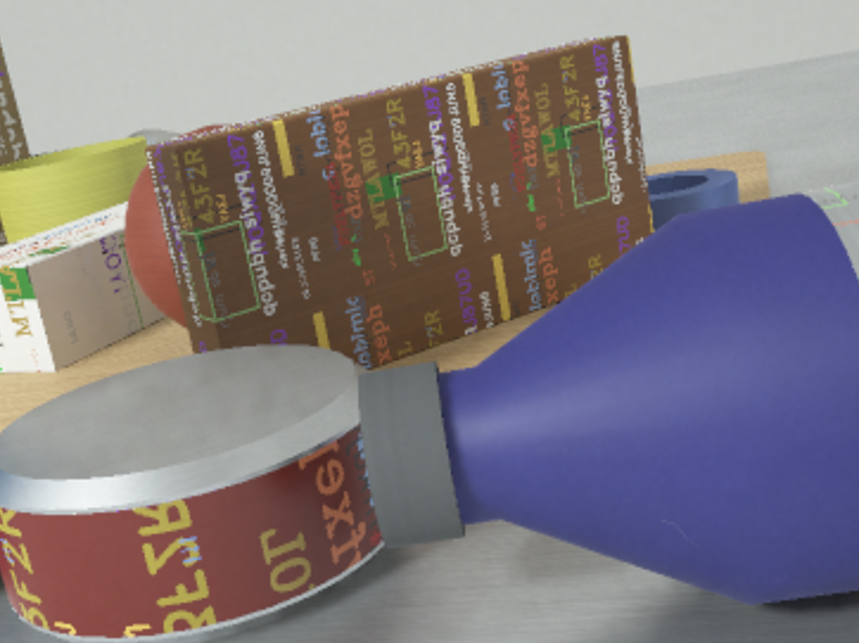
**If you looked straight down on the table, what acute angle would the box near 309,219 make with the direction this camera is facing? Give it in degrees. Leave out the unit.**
59

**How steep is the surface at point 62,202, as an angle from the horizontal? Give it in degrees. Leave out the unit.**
89

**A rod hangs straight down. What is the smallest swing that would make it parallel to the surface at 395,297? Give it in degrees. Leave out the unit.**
0

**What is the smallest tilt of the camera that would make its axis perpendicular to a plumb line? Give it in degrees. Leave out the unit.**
15

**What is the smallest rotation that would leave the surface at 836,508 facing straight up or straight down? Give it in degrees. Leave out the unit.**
80

